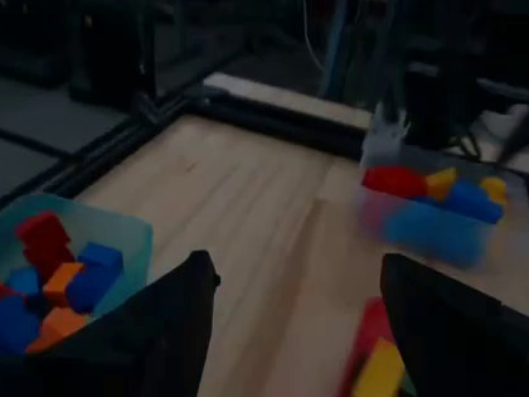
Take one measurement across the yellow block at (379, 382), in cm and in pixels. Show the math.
True size ≈ 2.8 cm
Edges: (360, 375), (398, 390)
Size in pixels = √((398 - 360)² + (390 - 375)²) = 41 px
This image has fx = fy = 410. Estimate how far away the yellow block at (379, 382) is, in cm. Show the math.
Distance from the camera = focal length × true size / size in pixels = 410 × 2.8 / 41 = 28.0 cm
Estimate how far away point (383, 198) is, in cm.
42.1
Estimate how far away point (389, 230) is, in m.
0.445
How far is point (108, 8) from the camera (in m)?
2.183
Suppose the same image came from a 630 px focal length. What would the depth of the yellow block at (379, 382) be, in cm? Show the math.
Distance from the camera = focal length × true size / size in pixels = 630 × 2.8 / 41 = 43.0 cm
